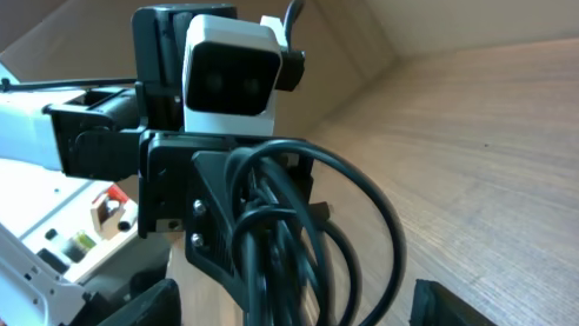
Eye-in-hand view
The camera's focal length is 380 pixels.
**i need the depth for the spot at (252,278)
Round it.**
12 cm

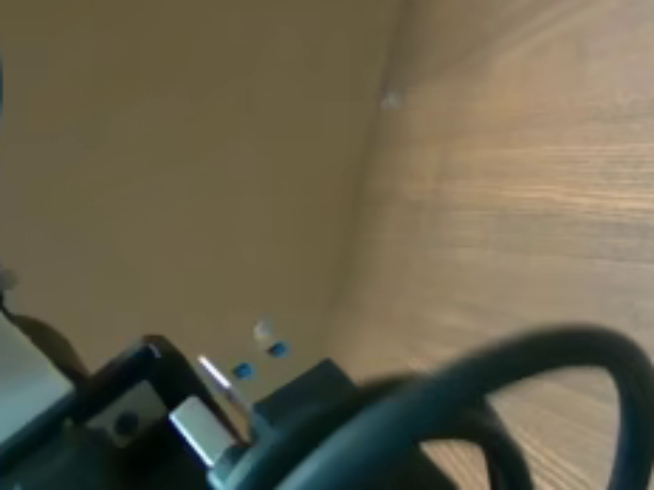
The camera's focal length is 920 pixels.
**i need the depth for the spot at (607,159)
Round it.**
48 cm

